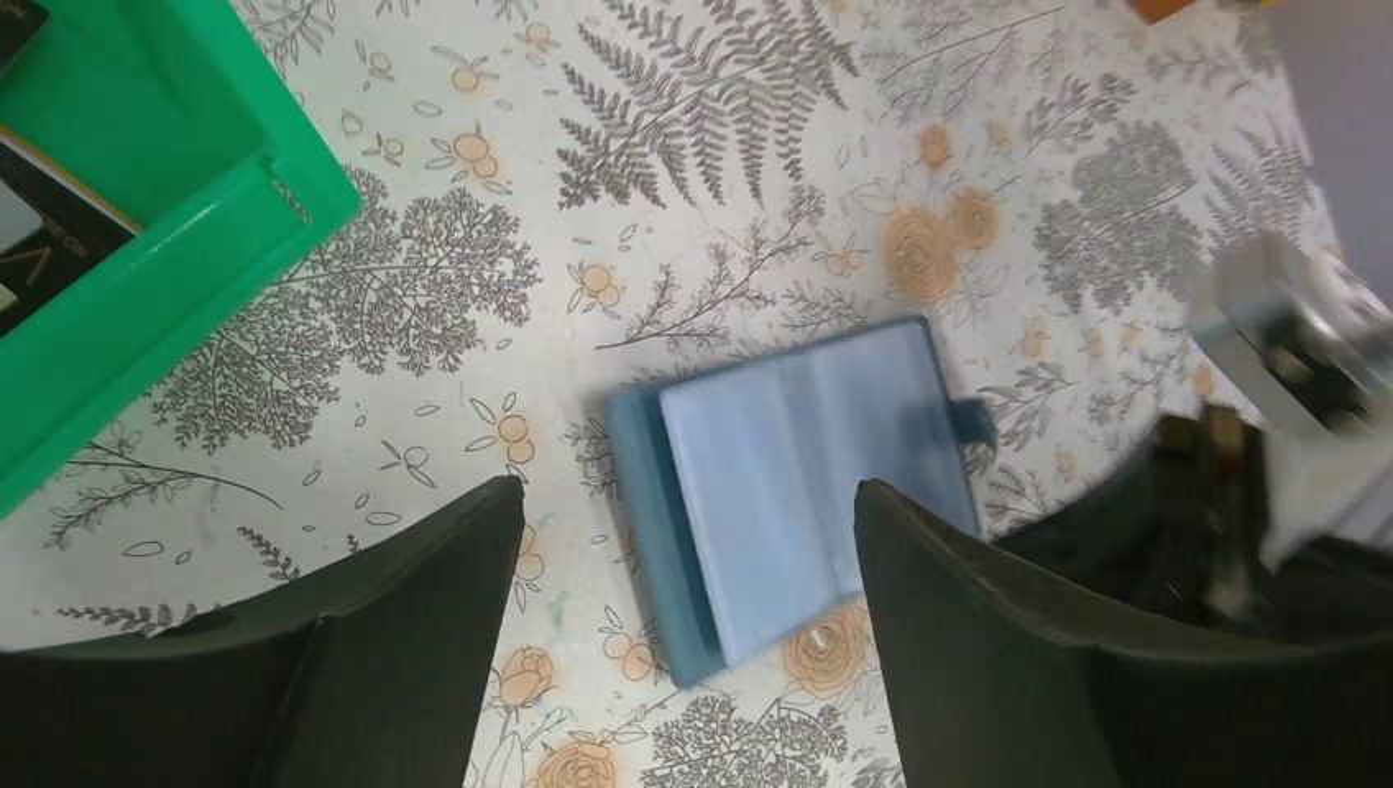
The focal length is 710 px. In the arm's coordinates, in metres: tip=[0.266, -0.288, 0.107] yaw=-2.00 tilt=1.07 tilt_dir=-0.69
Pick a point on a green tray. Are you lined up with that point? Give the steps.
Green tray: pixel (142, 91)
Where the gripper would land, going straight down: (565, 494)
Error right in the image ~ -0.124 m
Error up in the image ~ 0.107 m
Image right, in the arm's axes = (cos(yaw), sin(yaw)) = (cos(-2.00), sin(-2.00)) = (-0.416, -0.909)
Image up, in the arm's axes = (-sin(yaw), cos(yaw)) = (0.909, -0.416)
Move = error right * image right + error up * image up = -0.124 * (-0.416, -0.909) + 0.107 * (0.909, -0.416) = (0.149, 0.068) m
New position = tip + move = (0.266, -0.288) + (0.149, 0.068) = (0.415, -0.220) m
Distance to move = sqrt(0.149**2 + 0.068**2) = 0.164 m
Lined up (within 0.02 m)? 0.164 >= 0.02, so no
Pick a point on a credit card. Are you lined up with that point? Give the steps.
Credit card: pixel (84, 233)
Where the gripper would land, going straight down: (565, 494)
Error right in the image ~ -0.132 m
Error up in the image ~ 0.065 m
Image right, in the arm's axes = (cos(yaw), sin(yaw)) = (cos(-2.00), sin(-2.00)) = (-0.416, -0.909)
Image up, in the arm's axes = (-sin(yaw), cos(yaw)) = (0.909, -0.416)
Move = error right * image right + error up * image up = -0.132 * (-0.416, -0.909) + 0.065 * (0.909, -0.416) = (0.114, 0.093) m
New position = tip + move = (0.266, -0.288) + (0.114, 0.093) = (0.380, -0.195) m
Distance to move = sqrt(0.114**2 + 0.093**2) = 0.147 m
Lined up (within 0.02 m)? 0.147 >= 0.02, so no
